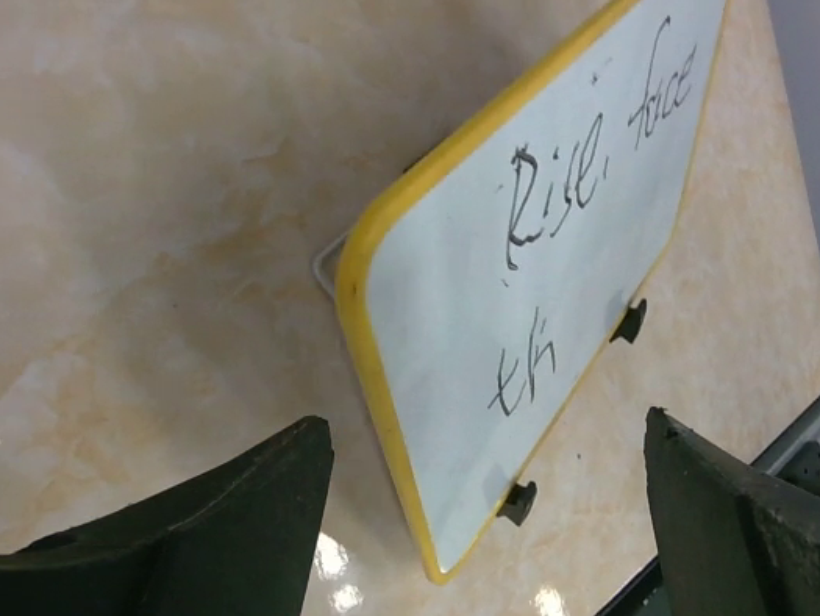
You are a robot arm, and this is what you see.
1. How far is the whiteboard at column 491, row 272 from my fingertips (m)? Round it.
Something like 0.06 meters.
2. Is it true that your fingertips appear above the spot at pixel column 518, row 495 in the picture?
Yes.
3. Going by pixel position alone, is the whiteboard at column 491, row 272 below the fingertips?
No.
